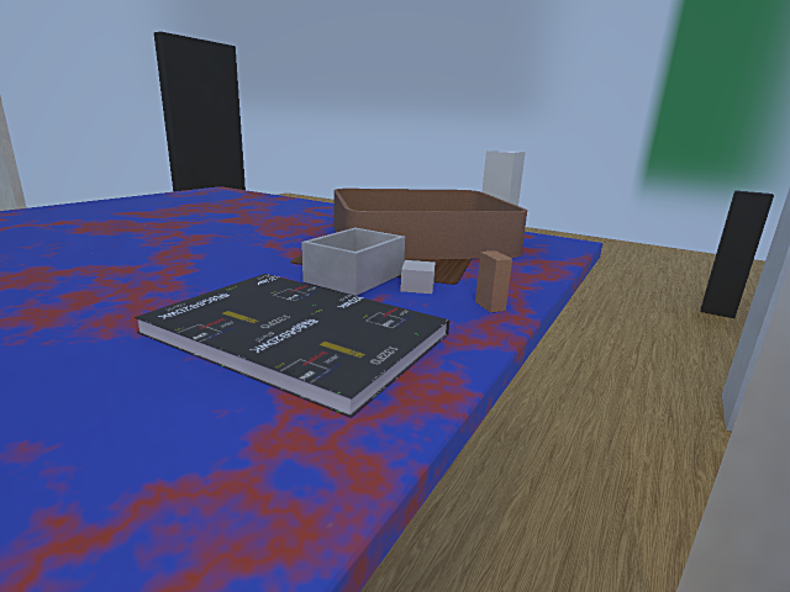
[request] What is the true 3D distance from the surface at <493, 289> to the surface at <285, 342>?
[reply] 21.8 cm
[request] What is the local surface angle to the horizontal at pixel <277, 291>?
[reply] 0°
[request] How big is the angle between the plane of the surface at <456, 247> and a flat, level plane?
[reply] 90°
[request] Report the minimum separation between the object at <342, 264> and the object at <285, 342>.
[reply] 2.9 cm
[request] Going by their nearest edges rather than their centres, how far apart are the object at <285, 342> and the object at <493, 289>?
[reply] 7.4 cm
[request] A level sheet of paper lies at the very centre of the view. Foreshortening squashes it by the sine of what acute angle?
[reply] 20°
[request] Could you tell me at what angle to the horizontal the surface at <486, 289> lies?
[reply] 89°
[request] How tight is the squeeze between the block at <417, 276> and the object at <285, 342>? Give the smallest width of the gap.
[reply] 7.5 cm
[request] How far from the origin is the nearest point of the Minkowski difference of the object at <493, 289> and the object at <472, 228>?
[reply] 16.0 cm
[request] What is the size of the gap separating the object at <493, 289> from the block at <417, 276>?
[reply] 5.1 cm
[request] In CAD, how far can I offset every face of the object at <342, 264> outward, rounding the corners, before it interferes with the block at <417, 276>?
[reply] 1.3 cm
